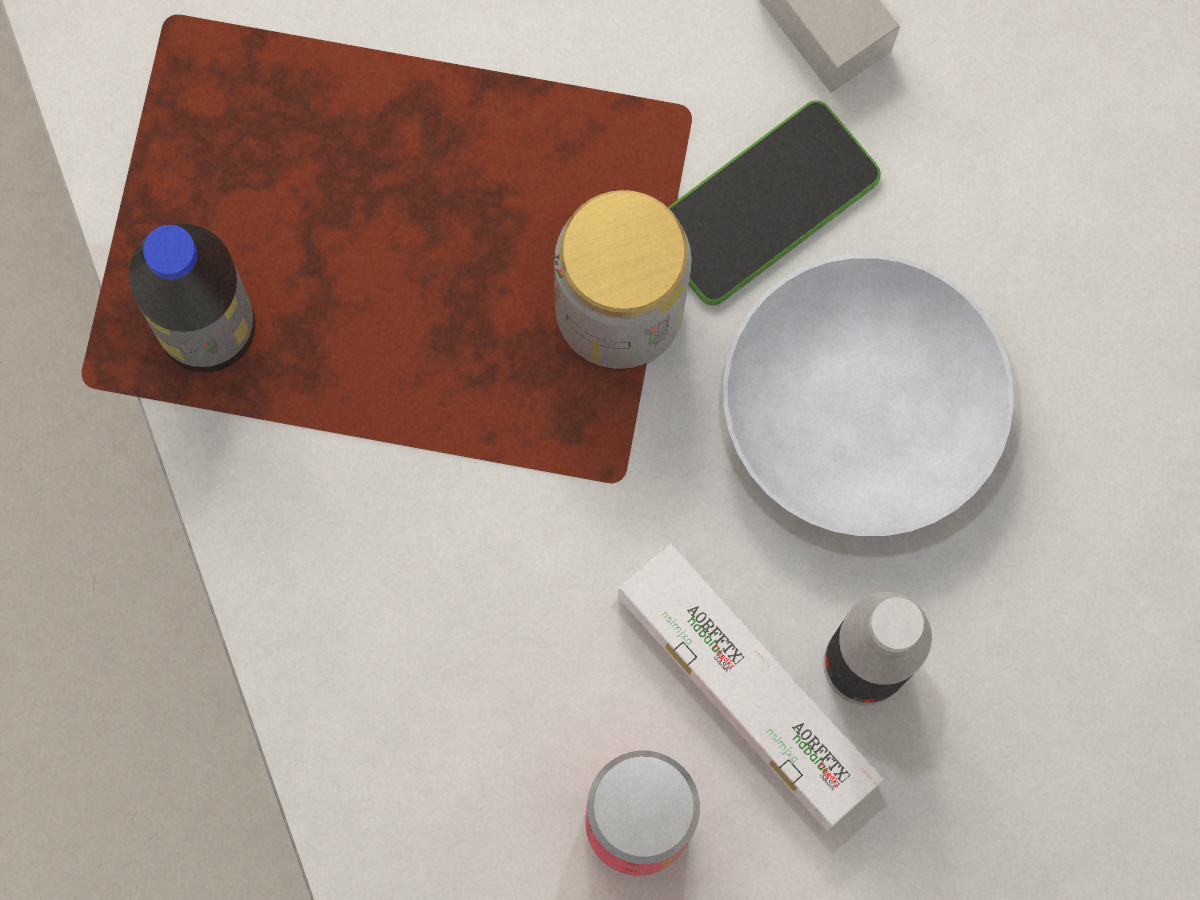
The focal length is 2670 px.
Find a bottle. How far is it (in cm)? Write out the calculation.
Location: (192, 297)
Edges: (147, 320), (238, 274)
Apparent size = √((238 − 147)² + (320 − 274)²) = 102 px
True size ≈ 6.1 cm
Depth = focal length × true size / apparent size = 2670 × 6.1 / 102 = 159.7 cm
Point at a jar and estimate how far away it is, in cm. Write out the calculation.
Location: (621, 279)
Edges: (555, 273), (687, 285)
Apparent size = √((687 − 555)² + (285 − 273)²) = 133 px
True size ≈ 8.1 cm
Depth = focal length × true size / apparent size = 2670 × 8.1 / 133 = 162.6 cm
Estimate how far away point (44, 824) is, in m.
2.417
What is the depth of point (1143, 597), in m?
1.713
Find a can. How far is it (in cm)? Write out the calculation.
Location: (641, 812)
Edges: (587, 804), (697, 822)
Apparent size = √((697 − 587)² + (822 − 804)²) = 111 px
True size ≈ 6.5 cm
Depth = focal length × true size / apparent size = 2670 × 6.5 / 111 = 156.4 cm
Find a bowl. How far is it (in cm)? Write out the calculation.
Location: (868, 394)
Edges: (723, 395), (1012, 395)
Apparent size = 1012 − 723 = 289 px
True size ≈ 18.4 cm
Depth = focal length × true size / apparent size = 2670 × 18.4 / 289 = 170.0 cm
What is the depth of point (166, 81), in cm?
177.8
